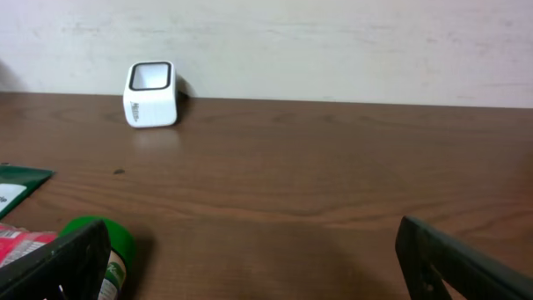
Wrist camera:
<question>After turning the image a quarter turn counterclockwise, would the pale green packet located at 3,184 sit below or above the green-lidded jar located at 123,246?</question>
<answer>Below.</answer>
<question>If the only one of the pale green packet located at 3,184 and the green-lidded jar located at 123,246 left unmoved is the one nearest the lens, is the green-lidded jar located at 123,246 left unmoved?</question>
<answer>Yes.</answer>
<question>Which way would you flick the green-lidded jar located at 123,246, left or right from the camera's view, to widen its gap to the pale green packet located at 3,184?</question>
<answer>Right.</answer>
